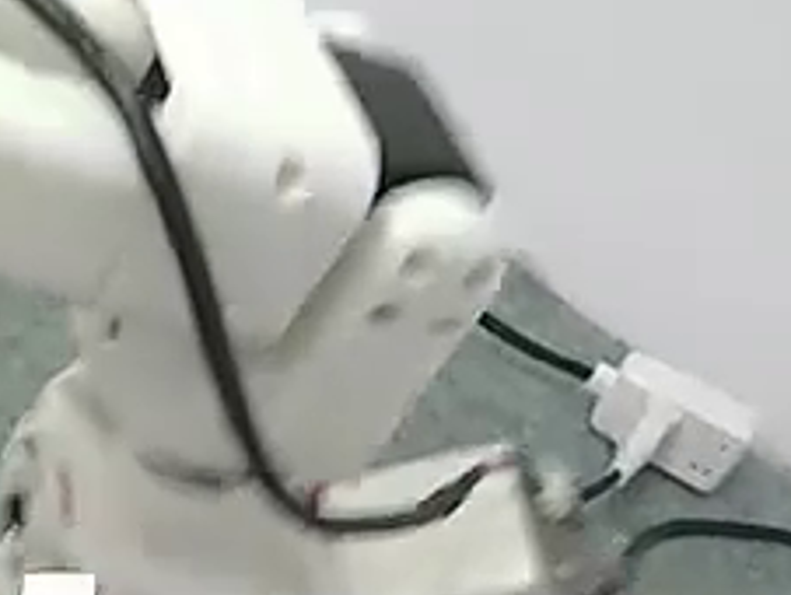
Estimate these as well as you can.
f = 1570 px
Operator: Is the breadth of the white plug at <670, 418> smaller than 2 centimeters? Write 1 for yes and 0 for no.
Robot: 0
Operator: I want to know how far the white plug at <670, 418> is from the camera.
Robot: 54.8 centimeters.
